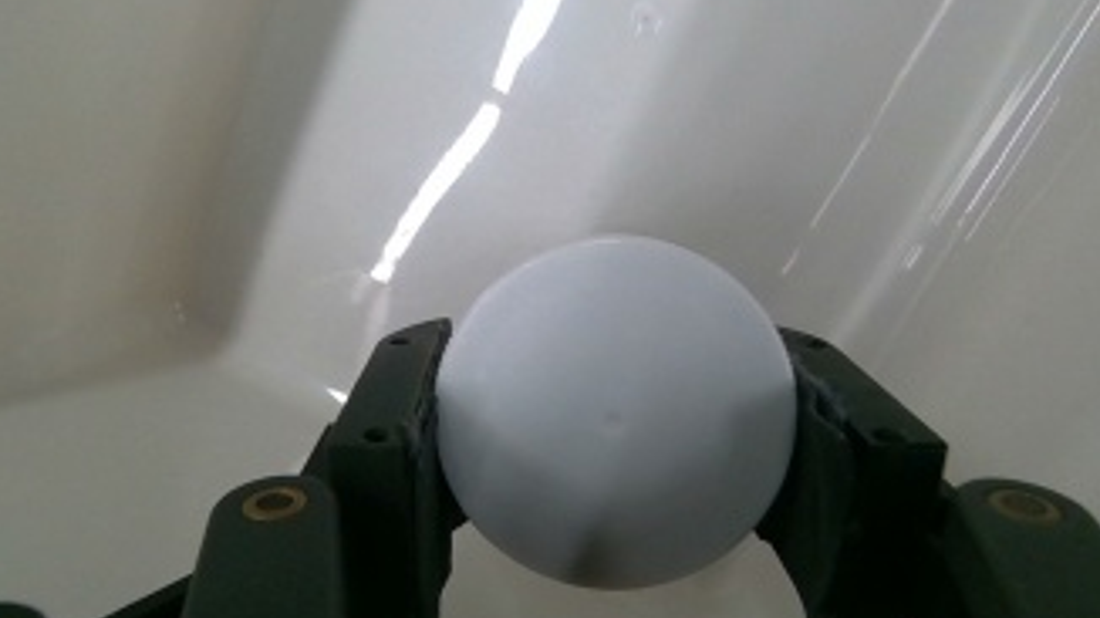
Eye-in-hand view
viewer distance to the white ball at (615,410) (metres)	0.089
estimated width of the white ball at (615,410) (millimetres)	44
